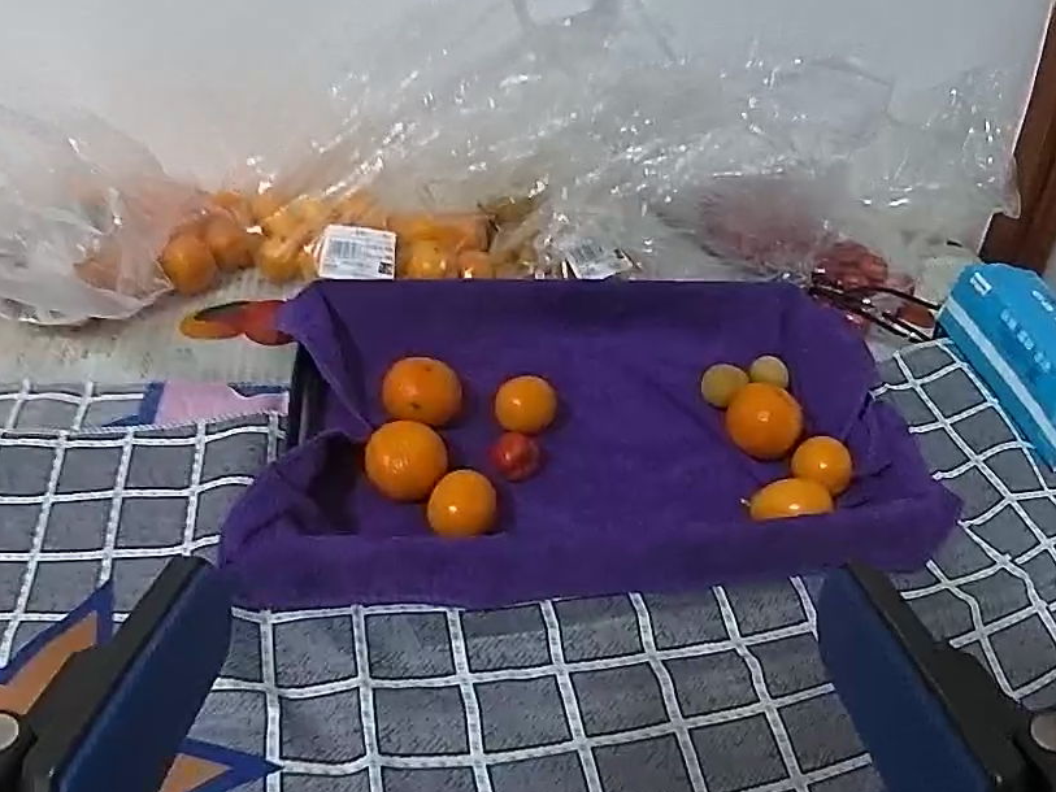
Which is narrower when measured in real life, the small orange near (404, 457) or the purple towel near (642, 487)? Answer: the small orange
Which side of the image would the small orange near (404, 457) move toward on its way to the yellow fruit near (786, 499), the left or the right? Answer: right
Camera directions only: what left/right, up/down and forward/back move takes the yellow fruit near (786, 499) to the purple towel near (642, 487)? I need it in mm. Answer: left: 69 mm / up: 2 mm / forward: 32 mm
